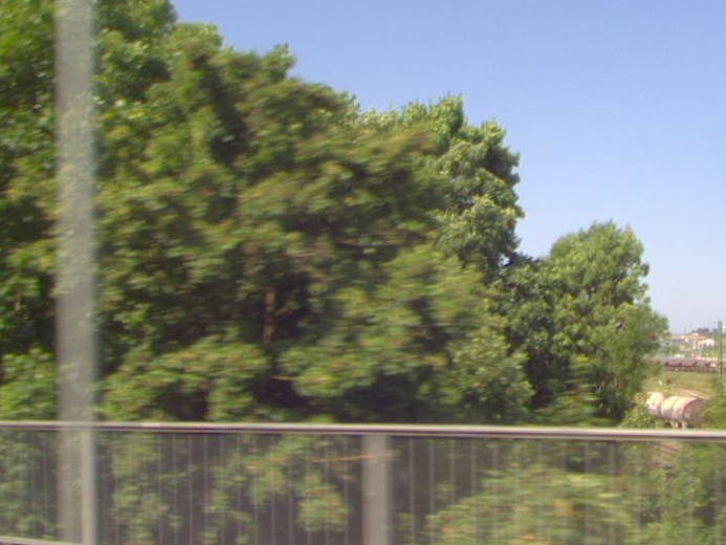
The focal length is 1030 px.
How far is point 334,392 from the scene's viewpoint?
1011 cm

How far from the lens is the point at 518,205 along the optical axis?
48523 mm

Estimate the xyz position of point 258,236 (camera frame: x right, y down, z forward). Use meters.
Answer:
(-1.09, -0.35, 10.79)

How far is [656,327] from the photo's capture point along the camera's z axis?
5838 centimetres

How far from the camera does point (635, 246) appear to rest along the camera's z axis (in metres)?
63.1

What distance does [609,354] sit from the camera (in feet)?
201

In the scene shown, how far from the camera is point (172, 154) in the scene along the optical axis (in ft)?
49.0

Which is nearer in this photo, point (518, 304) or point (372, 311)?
point (372, 311)

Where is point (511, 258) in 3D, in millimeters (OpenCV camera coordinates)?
(6666, -567, 46289)

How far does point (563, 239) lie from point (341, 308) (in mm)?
61606

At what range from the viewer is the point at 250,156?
12.9 meters

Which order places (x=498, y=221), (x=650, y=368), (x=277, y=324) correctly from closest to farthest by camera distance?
(x=277, y=324)
(x=498, y=221)
(x=650, y=368)

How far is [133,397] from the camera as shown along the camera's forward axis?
10.2m

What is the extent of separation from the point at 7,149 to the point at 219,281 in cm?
520

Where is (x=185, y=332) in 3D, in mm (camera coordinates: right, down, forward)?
(-2102, 700, 12265)

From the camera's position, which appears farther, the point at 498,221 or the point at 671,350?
the point at 671,350

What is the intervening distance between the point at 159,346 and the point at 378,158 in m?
3.34

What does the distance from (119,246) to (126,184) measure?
1.33 m

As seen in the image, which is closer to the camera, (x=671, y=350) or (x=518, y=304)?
(x=518, y=304)

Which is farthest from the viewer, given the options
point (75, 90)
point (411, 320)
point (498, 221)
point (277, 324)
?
point (498, 221)

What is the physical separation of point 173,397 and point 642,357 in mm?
49876

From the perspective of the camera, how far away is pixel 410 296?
10.5m

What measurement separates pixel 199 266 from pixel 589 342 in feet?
182
